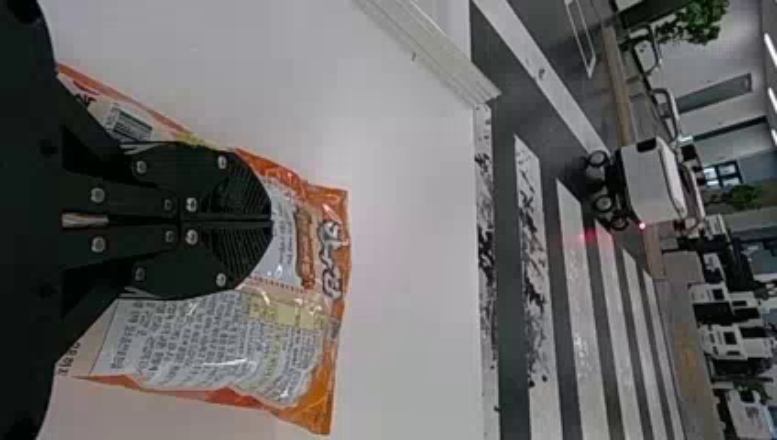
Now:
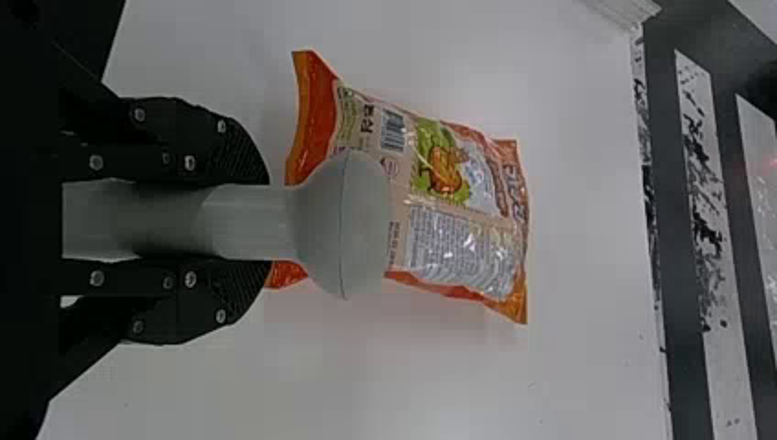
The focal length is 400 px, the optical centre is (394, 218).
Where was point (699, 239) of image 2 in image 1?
[528, 301]
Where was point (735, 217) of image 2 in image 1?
[554, 282]
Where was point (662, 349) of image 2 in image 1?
[496, 408]
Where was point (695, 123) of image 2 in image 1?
[528, 199]
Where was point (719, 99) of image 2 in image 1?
[544, 181]
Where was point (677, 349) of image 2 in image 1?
[508, 407]
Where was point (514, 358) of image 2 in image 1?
out of view
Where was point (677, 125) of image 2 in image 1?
[514, 199]
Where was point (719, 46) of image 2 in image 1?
[545, 138]
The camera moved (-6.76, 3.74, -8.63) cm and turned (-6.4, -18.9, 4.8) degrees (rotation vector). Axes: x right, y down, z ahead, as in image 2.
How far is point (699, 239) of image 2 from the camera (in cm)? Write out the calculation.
In image 1: (528, 301)
Lens distortion: small
Corrected for the turn = (528, 301) rotated by (6.4, 18.9, -4.8) degrees = (702, 247)
Shift in y = 247 − 239 = 8 px, too small to triangulate
Depth by eye ≈ 208.1 cm
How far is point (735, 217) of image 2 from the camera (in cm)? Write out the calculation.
In image 1: (554, 282)
Lens distortion: small
Corrected for the turn = (554, 282) rotated by (6.4, 18.9, -4.8) degrees = (739, 223)
Shift in y = 223 − 217 = 6 px, too small to triangulate
Depth by eye ≈ 233.0 cm
